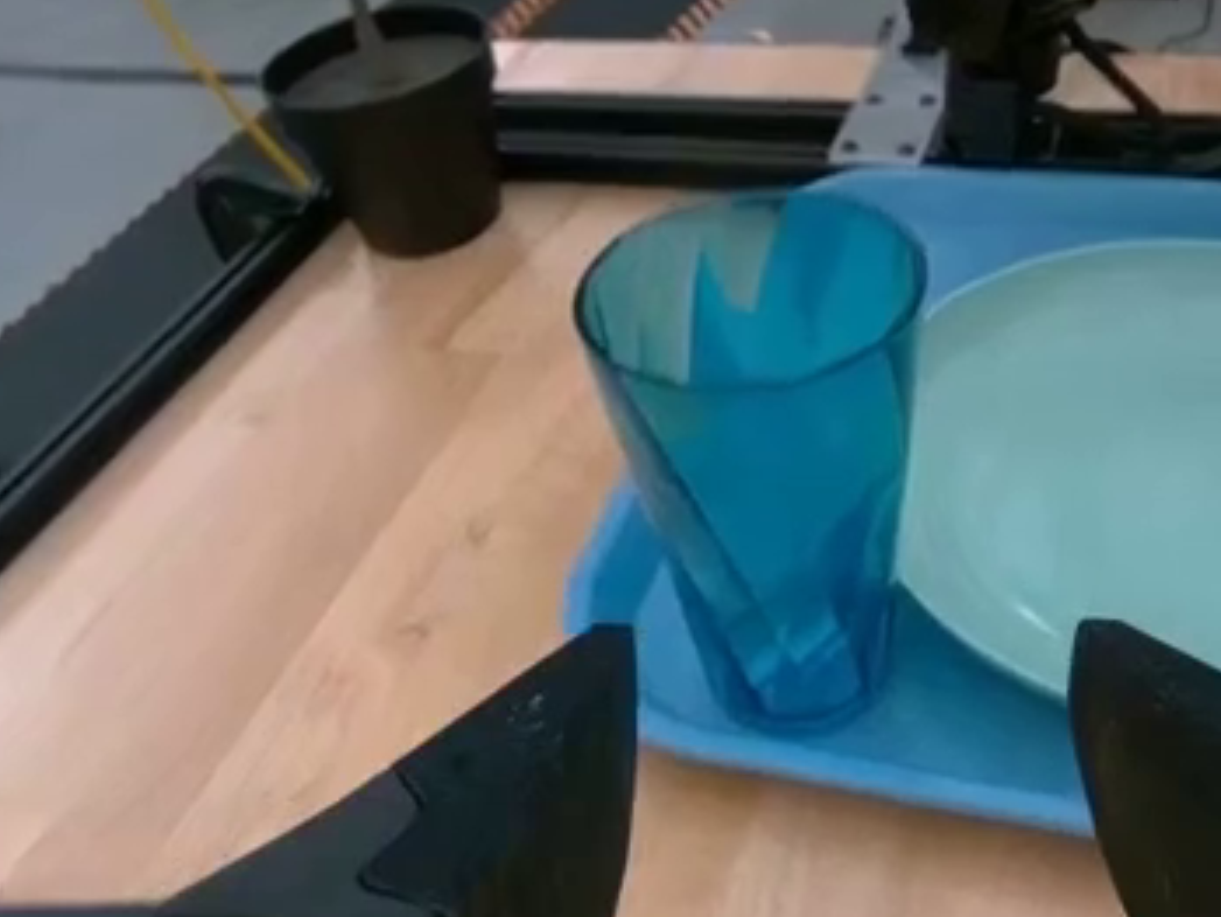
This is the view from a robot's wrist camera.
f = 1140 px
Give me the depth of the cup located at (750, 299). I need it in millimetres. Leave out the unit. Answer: 328
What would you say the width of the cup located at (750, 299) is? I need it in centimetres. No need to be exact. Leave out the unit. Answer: 8
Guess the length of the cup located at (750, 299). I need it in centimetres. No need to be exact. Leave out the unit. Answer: 16
